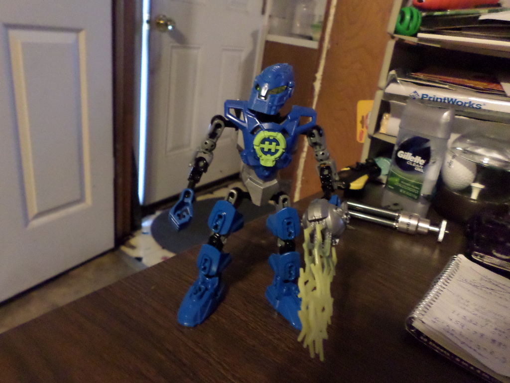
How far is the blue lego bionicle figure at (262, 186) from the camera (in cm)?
24.8
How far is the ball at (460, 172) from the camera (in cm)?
49.0
